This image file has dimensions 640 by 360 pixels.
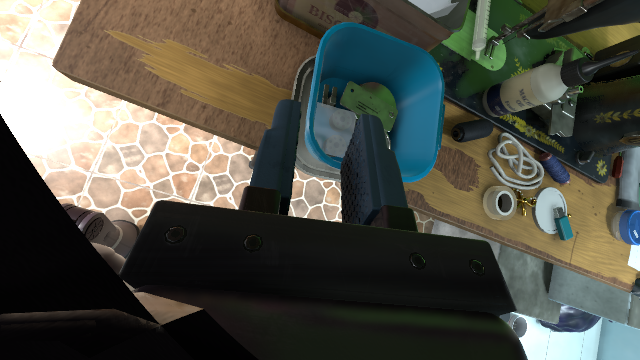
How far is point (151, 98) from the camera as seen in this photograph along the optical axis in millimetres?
217

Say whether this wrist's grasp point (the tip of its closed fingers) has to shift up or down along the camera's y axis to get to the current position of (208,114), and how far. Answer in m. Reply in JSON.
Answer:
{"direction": "up", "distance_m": 0.038}

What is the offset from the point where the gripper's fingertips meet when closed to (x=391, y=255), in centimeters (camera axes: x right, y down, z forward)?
(1.7, 4.2, -6.2)

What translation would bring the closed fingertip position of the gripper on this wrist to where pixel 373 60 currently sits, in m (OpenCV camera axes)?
(0.049, -0.091, 0.110)

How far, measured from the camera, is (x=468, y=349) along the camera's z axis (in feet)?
0.184

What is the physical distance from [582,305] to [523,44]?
99.7 cm

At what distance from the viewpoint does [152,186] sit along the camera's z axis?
87.4cm

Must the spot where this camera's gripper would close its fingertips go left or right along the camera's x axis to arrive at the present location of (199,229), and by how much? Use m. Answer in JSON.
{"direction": "left", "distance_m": 0.031}

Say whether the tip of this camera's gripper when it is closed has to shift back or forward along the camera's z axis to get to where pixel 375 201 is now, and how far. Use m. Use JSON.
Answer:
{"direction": "back", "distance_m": 0.043}

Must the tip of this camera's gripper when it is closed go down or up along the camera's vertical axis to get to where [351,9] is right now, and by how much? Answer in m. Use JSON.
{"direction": "up", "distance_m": 0.127}

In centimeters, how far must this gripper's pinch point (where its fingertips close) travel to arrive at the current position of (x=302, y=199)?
91.0

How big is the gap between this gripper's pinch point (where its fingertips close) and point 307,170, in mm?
125

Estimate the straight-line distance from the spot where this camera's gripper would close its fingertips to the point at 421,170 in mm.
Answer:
127

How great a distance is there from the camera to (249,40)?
24.5 cm

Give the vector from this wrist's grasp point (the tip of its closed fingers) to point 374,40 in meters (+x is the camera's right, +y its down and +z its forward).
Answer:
(0.045, -0.097, 0.087)

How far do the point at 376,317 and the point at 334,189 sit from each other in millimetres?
1019

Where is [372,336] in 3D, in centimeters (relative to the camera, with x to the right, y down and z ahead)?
(1.1, 3.3, 5.4)

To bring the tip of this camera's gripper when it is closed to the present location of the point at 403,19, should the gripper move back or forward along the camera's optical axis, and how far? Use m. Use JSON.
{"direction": "forward", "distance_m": 0.085}

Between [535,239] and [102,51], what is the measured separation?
1.735ft

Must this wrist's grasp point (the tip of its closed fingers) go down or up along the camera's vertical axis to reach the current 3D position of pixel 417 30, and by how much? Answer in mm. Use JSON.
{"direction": "up", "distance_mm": 108}
